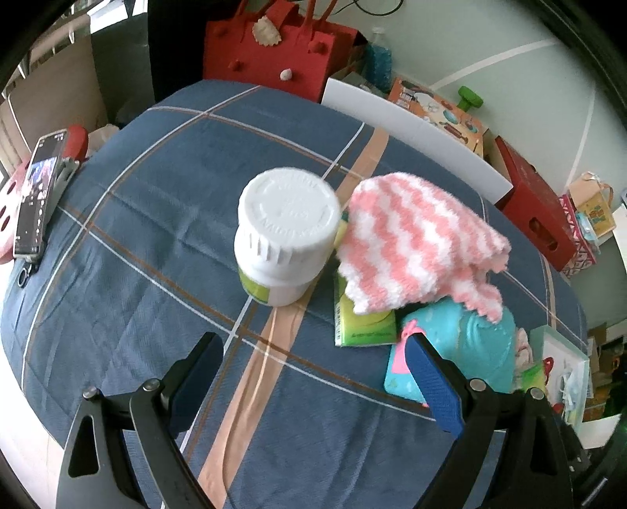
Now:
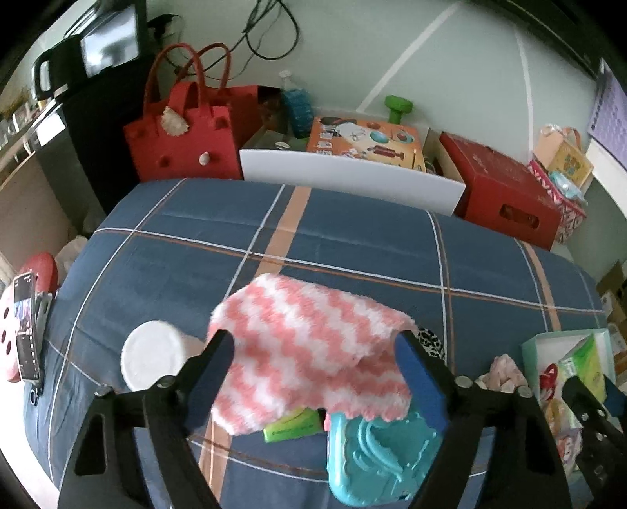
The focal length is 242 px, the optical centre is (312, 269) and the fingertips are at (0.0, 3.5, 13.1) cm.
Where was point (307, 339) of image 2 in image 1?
[457, 227]
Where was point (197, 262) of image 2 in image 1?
[278, 156]
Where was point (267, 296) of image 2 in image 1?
[413, 187]
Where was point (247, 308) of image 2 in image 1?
[398, 190]
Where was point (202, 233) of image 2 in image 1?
[284, 134]
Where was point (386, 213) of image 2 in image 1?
[449, 179]
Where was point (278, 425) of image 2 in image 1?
[361, 325]
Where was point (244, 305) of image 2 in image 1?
[394, 188]
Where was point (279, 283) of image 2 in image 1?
[422, 182]
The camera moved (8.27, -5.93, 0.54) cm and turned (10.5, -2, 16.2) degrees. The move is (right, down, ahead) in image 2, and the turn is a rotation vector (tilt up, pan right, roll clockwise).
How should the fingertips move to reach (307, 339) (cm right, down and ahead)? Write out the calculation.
In image 1: (457, 227)
Lens distortion: too large to triangulate
Depth by eye ≈ 11.5 cm
Right of the camera = (x − centre x) × depth ÷ focal length = (307 − 312) × 11.5 ÷ 242 = -0.2 cm
Down from the camera = (y − centre y) × depth ÷ focal length = (339 − 269) × 11.5 ÷ 242 = 3.3 cm
From the fingertips = (right, down, depth) − fingertips = (-0.2, 3.3, 11.5) − (0.0, 3.5, 13.1) = (-0.2, -0.2, -1.6) cm
Between the fingers? yes
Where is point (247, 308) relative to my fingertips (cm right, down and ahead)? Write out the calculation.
In image 1: (398, 190)
Lens distortion: small
With the camera's turn undone = (398, 190) rotated by (-10.5, 2, -16.2) degrees = (384, 215)
Disparity in x = 384 − 247 = 137 px
Pixels from centre = 384 − 312 = 72 px
Depth = (focal length × move right − pixels from centre × move ahead) ÷ disparity = (242 × 8.27 − 72 × 0.54) ÷ 137 = (2001.34 − 38.88) ÷ 137 = 1962.46 ÷ 137 = 14.3 cm
Right of the camera ≈ -4.0 cm
Down from the camera ≈ 2.4 cm
From the fingertips = (right, down, depth) − fingertips = (-4.0, 2.4, 14.3) − (0.0, 3.5, 13.1) = (-4.0, -1.1, 1.2) cm
Between the fingers? no
